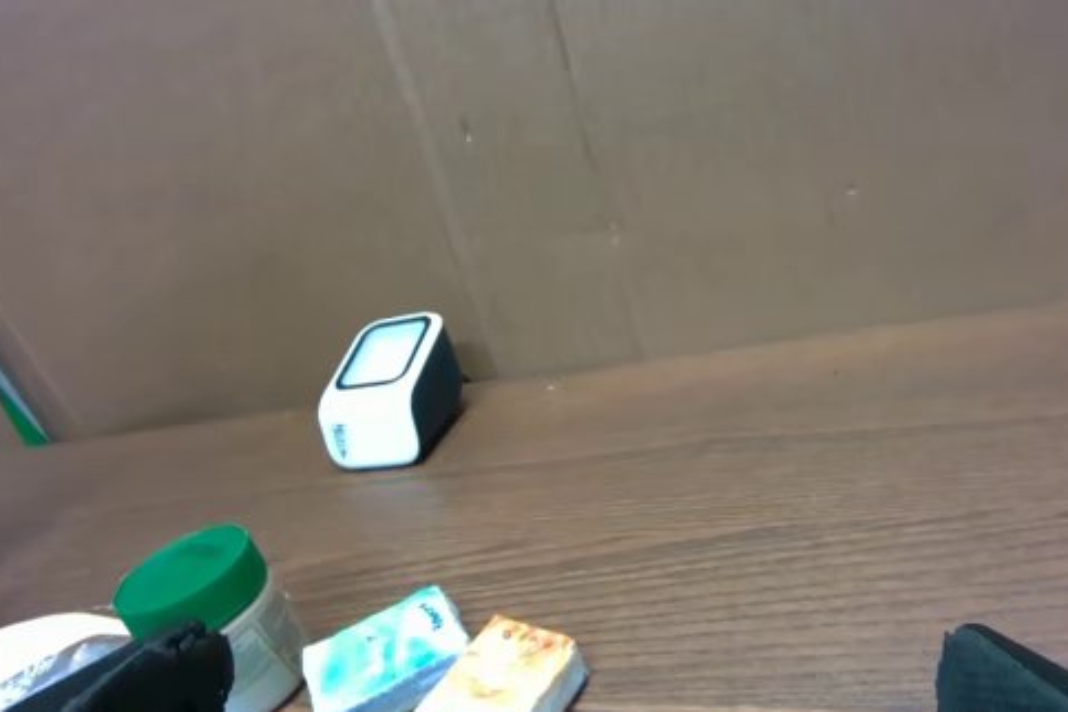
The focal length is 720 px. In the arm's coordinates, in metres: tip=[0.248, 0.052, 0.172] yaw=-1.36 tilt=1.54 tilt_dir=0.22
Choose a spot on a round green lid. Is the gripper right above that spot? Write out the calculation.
Round green lid: pixel (197, 582)
Spot straight below the gripper: below the picture
Offset right in the picture: about -0.226 m
Offset up in the picture: about 0.193 m
Picture right, in the arm's axes = (cos(yaw), sin(yaw)) = (cos(-1.36), sin(-1.36)) = (0.209, -0.978)
Picture up, in the arm's axes = (-sin(yaw), cos(yaw)) = (0.978, 0.209)
Move = offset right * picture right + offset up * picture up = -0.226 * (0.209, -0.978) + 0.193 * (0.978, 0.209) = (0.142, 0.261) m
Target = tip + move = (0.248, 0.052) + (0.142, 0.261) = (0.390, 0.313) m
Distance to move = sqrt(0.142^2 + 0.261^2) = 0.297 m
Lined up (within 0.02 m)? 0.297 >= 0.02, so no
